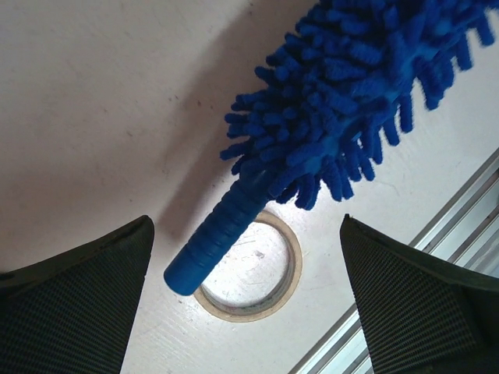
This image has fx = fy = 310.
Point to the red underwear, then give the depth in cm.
I don't see the red underwear anywhere in the frame.
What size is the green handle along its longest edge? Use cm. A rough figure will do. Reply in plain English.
I don't see the green handle anywhere in the frame.
